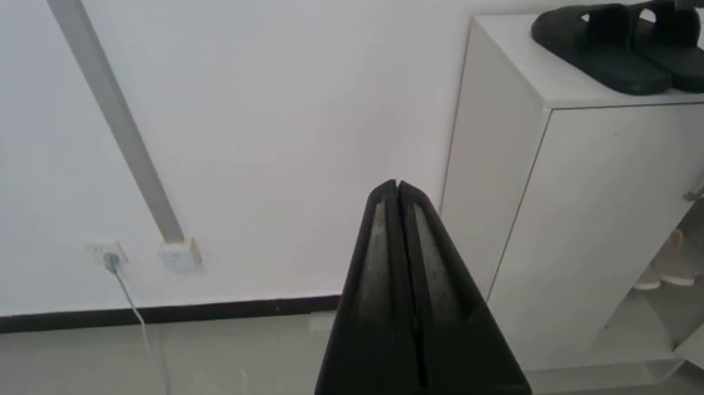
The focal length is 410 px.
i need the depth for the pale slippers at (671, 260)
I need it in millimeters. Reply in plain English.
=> Depth: 684 mm.
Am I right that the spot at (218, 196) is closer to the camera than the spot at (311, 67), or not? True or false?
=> False.
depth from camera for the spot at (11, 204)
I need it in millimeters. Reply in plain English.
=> The spot at (11, 204) sits about 726 mm away.
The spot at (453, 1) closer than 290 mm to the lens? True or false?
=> False.
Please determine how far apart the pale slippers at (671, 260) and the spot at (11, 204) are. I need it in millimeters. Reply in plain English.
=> Straight line: 1155 mm.
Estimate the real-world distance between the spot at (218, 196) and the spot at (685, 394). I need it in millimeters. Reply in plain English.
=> It's about 1053 mm.
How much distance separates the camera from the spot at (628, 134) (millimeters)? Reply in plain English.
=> 383 mm from the camera.
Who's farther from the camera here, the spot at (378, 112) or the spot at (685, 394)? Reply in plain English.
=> It would be the spot at (685, 394).
